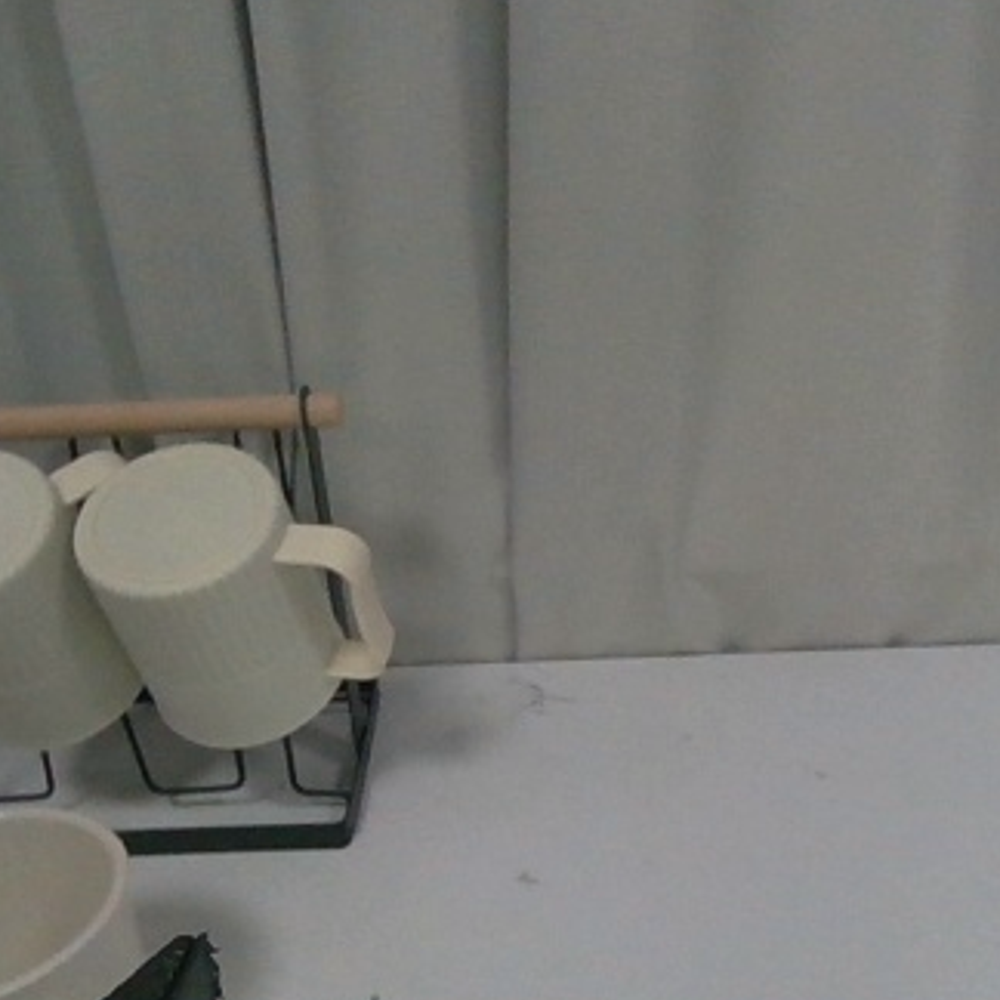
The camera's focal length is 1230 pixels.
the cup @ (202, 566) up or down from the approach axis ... down
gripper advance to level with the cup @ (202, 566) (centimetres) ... 31
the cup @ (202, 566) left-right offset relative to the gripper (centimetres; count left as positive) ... 14
